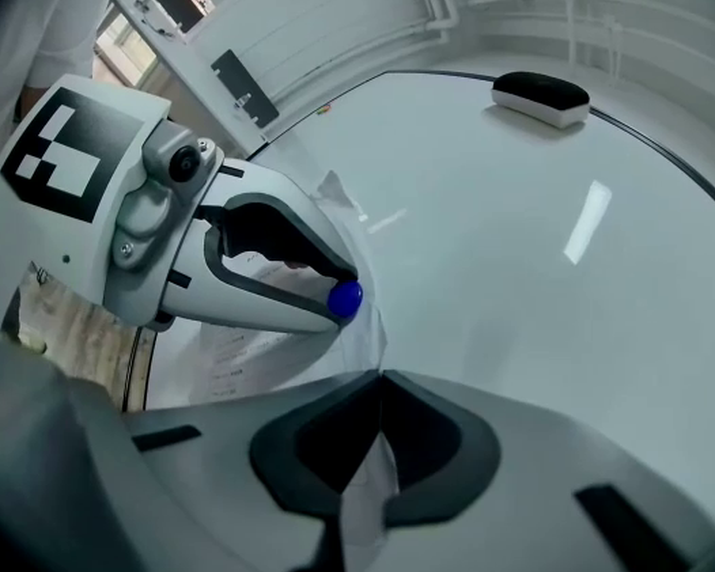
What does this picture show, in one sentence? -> Two robot grippers work at a glossy white surface with some paper, one of them holding a small round blue object at its fingertips.
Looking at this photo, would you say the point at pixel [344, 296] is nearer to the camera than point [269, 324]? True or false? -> false
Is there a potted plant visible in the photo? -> No, there isn't one.
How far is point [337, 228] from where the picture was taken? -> roughly 19.7 cm
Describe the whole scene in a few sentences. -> A robot gripper with a black-and-white square marker and a small camera reaches in from the left, with a small round blue object at the tips of its jaws. Another gripper's jaws fill the bottom of the view, and a piece of white paper lies against a glossy white board with a dark rim. A black-and-white eraser-like block rests near the board's far edge, with pale walls and pipes behind it.
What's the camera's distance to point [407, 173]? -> roughly 18.4 cm
